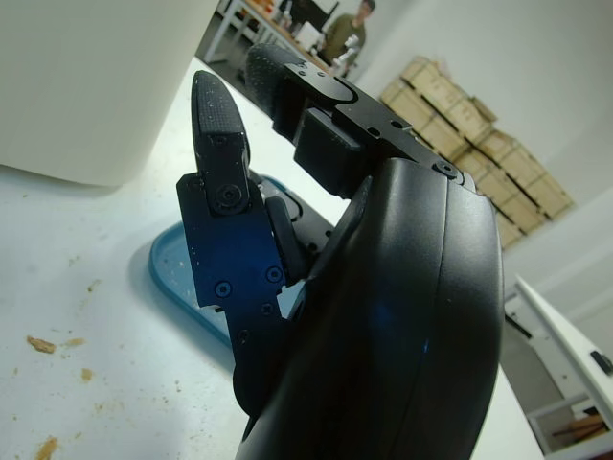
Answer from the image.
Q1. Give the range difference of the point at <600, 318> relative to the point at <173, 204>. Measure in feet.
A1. About 6.8 ft

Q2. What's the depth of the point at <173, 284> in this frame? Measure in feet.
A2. About 0.6 ft

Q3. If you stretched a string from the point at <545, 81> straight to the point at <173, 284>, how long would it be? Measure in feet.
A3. About 11.2 ft

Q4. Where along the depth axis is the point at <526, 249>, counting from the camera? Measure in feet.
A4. About 9.1 ft

